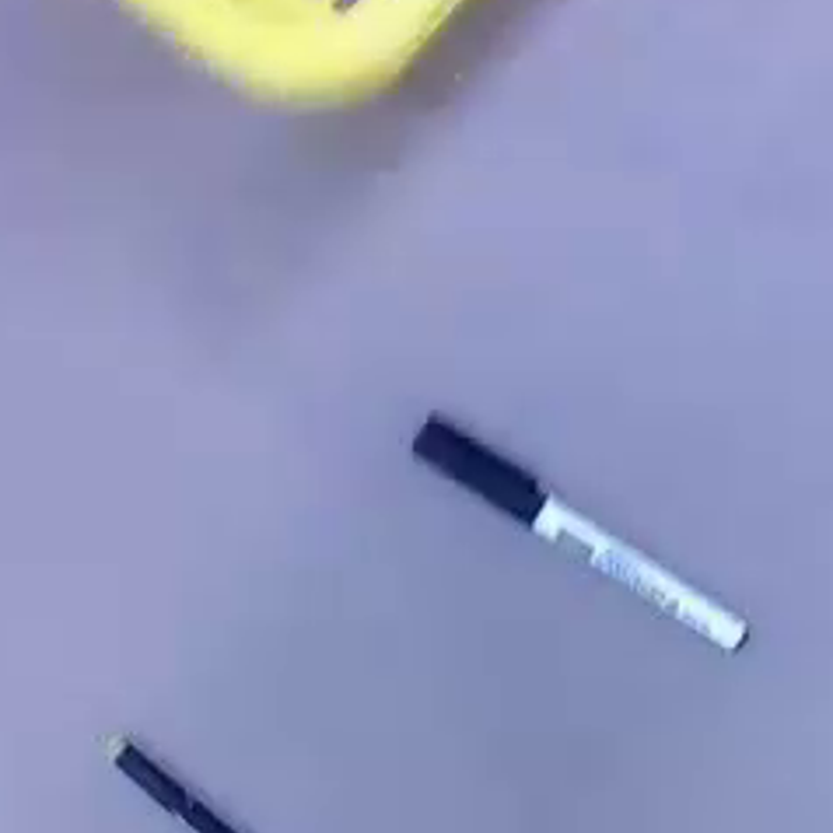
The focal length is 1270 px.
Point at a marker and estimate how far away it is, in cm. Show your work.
Location: (495, 477)
Opposite edges: (422, 431), (745, 642)
Apparent size = √((745 - 422)² + (642 - 431)²) = 386 px
Actual size ≈ 13.7 cm
Depth = focal length · actual size / apparent size = 1270 · 13.7 / 386 = 45.1 cm
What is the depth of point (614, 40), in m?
0.416
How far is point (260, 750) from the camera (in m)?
0.466
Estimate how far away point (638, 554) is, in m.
0.444
